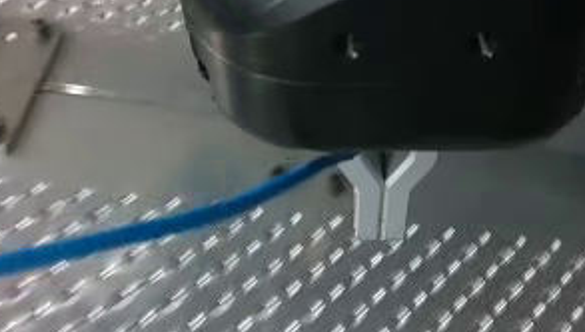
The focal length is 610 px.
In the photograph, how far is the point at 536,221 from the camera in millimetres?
322

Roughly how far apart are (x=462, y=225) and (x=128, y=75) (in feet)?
0.664

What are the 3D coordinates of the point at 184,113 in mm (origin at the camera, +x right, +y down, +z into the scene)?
(-59, -29, 338)

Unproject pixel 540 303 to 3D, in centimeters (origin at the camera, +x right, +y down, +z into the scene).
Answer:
(12.0, 6.6, 28.5)

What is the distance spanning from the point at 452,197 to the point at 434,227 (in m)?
0.026

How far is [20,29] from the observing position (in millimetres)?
358

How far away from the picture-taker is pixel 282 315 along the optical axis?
0.261m

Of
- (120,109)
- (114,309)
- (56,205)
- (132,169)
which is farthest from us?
(120,109)

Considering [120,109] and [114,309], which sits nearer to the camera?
[114,309]

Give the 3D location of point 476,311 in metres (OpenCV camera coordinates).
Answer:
(0.086, 0.068, 0.277)

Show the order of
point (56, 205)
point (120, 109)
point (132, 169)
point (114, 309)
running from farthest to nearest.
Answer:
point (120, 109), point (132, 169), point (56, 205), point (114, 309)

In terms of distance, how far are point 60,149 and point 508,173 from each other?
0.241m

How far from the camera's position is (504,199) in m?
0.330

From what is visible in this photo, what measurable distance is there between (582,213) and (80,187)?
0.870 feet

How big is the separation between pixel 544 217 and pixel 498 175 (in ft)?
0.115

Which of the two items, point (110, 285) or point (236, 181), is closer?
point (110, 285)

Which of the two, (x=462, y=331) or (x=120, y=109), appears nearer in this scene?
(x=462, y=331)

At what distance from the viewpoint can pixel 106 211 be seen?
286 millimetres

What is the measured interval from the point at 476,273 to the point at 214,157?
0.477 feet

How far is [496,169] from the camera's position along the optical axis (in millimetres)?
345

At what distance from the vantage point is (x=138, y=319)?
251 mm

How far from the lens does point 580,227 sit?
324 millimetres

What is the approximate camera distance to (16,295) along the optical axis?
0.827ft
